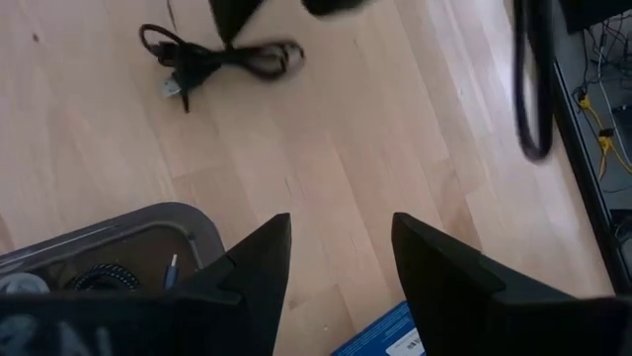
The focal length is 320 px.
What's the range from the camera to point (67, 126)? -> around 21.5cm
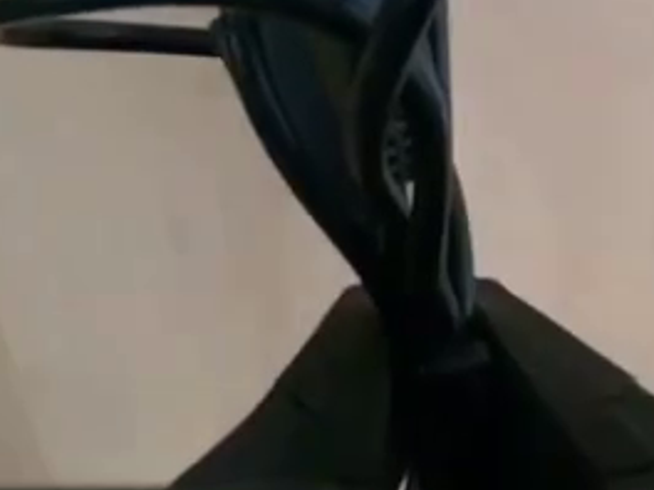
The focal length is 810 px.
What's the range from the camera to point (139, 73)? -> around 14.1cm
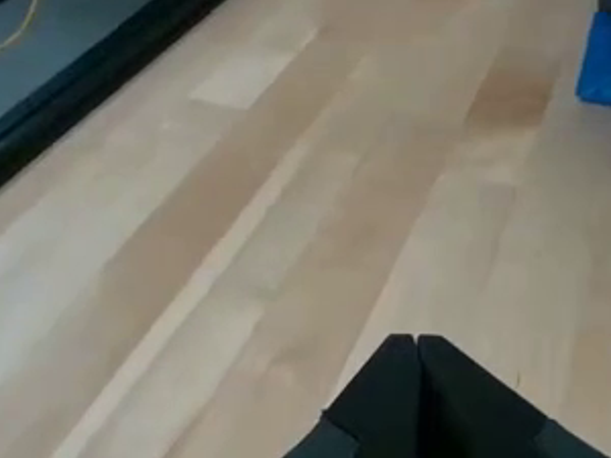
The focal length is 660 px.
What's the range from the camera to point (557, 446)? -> around 6.5cm
